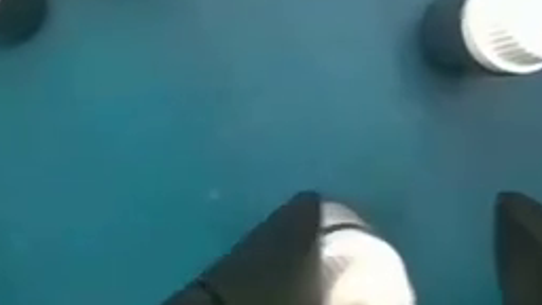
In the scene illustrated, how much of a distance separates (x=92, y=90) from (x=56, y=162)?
16 millimetres

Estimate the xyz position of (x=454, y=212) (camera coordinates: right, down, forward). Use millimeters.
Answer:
(41, 13, 151)

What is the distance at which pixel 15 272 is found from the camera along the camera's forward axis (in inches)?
5.80

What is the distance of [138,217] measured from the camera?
147 millimetres

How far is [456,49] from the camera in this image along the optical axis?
0.128m

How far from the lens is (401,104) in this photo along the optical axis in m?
0.147

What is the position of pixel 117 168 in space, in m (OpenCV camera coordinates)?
(-0.031, 0.003, 0.146)

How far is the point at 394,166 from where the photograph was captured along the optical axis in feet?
0.488

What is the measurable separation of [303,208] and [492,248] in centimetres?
6.9

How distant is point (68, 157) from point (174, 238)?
0.027m

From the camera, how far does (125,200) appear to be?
0.147 m

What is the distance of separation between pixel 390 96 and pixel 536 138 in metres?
0.035

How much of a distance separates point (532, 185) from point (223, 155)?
6.9 cm

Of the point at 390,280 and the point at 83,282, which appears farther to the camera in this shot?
the point at 83,282

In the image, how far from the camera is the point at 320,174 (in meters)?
0.148

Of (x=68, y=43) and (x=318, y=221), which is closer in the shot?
(x=318, y=221)

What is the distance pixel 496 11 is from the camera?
10.9 centimetres

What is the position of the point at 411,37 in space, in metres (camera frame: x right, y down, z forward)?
(0.031, -0.025, 0.146)

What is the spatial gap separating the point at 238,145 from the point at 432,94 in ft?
0.143

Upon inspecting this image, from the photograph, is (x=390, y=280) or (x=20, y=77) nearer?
(x=390, y=280)

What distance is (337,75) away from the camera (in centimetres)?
14.6
